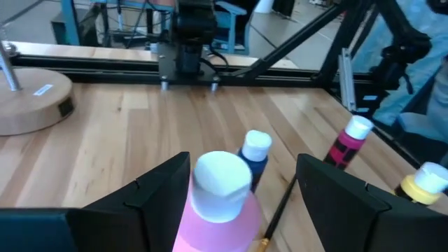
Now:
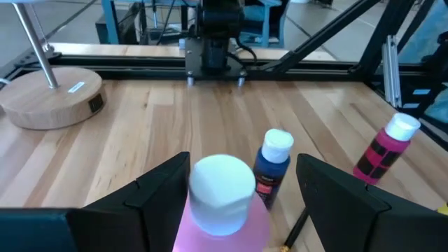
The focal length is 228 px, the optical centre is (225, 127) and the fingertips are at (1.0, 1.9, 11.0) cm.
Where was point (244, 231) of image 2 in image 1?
[240, 218]
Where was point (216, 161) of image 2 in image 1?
[217, 156]
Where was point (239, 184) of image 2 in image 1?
[238, 176]
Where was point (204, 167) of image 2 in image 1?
[207, 162]
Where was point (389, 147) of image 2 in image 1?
[349, 145]
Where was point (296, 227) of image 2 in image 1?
[273, 221]
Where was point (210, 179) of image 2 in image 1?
[214, 172]
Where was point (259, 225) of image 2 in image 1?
[252, 214]
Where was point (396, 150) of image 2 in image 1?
[355, 147]
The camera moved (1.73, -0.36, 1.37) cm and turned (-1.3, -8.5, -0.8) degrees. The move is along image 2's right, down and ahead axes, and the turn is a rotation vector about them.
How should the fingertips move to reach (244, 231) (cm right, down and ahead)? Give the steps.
In image 1: (240, 218)
Lens distortion: small
With the camera's turn undone = (240, 218) rotated by (1.3, 8.5, 0.8) degrees = (273, 214)
Shift in x = 273 - 244 = 29 px
Pixels from centre = 273 - 225 = 48 px
Depth = (focal length * move right - pixels from centre * move ahead) / shift = (228 * 1.73 - 48 * 1.37) / 29 = (394.44 - 65.76) / 29 = 328.68 / 29 = 11.3 cm
Right of the camera = (x - centre x) * depth / focal length = (244 - 225) * 11.3 / 228 = 0.9 cm
Down from the camera = (y - centre y) * depth / focal length = (231 - 127) * 11.3 / 228 = 5.2 cm
From the fingertips = (right, down, depth) - fingertips = (0.9, 5.2, 11.3) - (1.0, 1.9, 11.0) = (-0.1, 3.3, 0.3) cm
Between the fingers? no
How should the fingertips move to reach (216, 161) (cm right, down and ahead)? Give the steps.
In image 1: (217, 156)
Lens distortion: small
With the camera's turn undone = (217, 156) rotated by (1.3, 8.5, 0.8) degrees = (251, 151)
Shift in x = 251 - 216 = 35 px
Pixels from centre = 251 - 225 = 26 px
Depth = (focal length * move right - pixels from centre * move ahead) / shift = (228 * 1.73 - 26 * 1.37) / 35 = (394.44 - 35.62) / 35 = 358.82 / 35 = 10.3 cm
Right of the camera = (x - centre x) * depth / focal length = (216 - 225) * 10.3 / 228 = -0.4 cm
Down from the camera = (y - centre y) * depth / focal length = (161 - 127) * 10.3 / 228 = 1.5 cm
From the fingertips = (right, down, depth) - fingertips = (-0.4, 1.5, 10.3) - (1.0, 1.9, 11.0) = (-1.4, -0.4, -0.7) cm
Between the fingers? yes
